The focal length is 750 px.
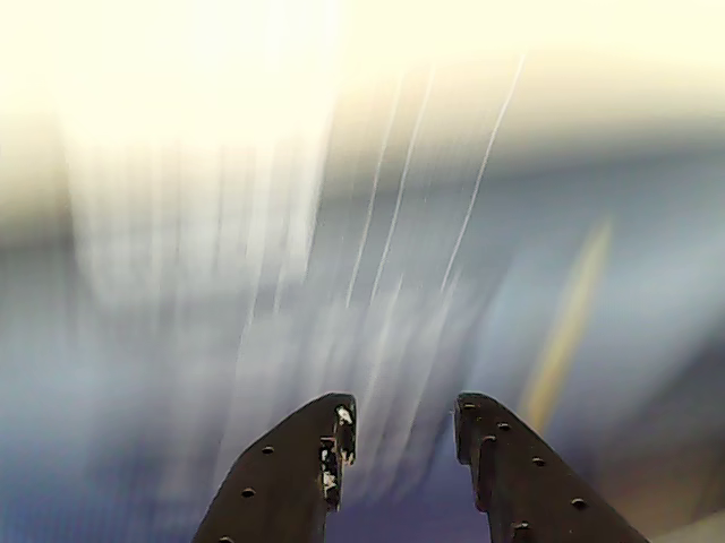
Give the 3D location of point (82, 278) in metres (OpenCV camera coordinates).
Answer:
(-0.066, 0.002, 0.157)

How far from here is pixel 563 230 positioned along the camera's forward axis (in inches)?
6.79

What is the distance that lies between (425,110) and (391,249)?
0.03 meters

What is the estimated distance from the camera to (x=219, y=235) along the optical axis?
15.7cm

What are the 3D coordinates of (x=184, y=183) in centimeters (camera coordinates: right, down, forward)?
(-4.1, -1.7, 15.0)

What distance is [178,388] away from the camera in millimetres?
176

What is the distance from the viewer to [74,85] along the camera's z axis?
5.38 inches

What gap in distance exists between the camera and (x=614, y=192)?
17.0 centimetres

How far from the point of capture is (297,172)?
0.15 metres

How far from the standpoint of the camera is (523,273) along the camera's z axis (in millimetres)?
176

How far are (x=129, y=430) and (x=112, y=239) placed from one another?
5.4 cm

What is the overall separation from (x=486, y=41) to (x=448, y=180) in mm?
31

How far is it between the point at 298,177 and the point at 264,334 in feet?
0.13

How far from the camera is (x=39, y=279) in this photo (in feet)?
0.51

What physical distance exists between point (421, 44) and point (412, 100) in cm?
1.1

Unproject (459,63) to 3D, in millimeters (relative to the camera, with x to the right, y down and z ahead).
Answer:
(14, -41, 148)

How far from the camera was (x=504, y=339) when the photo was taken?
186mm

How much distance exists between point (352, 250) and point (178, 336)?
4.5cm
